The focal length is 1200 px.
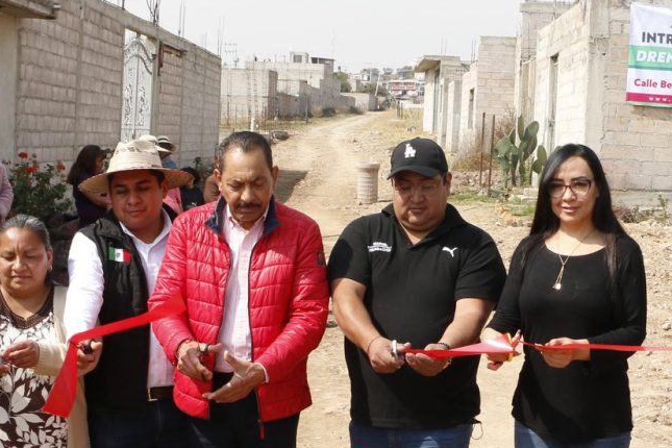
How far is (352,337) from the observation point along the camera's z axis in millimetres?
4099

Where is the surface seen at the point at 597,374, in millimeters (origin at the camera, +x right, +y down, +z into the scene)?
(876, 504, 3972)

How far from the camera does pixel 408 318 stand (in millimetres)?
4040

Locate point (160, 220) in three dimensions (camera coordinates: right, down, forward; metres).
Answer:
(-0.66, -0.01, 4.57)

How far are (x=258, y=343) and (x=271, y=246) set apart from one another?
1.09ft

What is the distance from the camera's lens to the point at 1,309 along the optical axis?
4.24 m

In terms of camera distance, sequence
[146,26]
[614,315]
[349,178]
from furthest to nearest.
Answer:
[349,178]
[146,26]
[614,315]

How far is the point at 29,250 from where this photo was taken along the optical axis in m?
4.16

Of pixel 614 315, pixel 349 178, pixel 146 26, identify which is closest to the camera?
pixel 614 315

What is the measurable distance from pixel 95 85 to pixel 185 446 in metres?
13.7

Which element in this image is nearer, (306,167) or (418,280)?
(418,280)

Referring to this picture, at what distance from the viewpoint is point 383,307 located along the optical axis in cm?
409

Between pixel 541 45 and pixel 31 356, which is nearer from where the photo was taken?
pixel 31 356

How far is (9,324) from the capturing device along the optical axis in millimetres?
4217

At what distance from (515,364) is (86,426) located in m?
5.49

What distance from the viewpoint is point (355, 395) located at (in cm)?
419

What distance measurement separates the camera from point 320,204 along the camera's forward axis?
920 inches

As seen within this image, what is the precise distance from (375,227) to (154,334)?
2.79 ft

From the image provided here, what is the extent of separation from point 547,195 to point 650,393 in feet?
15.9

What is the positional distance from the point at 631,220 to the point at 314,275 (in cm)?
1294

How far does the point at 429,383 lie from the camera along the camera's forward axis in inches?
160

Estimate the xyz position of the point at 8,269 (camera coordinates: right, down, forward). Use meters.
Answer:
(-1.11, 0.15, 4.16)

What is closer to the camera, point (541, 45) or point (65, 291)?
point (65, 291)
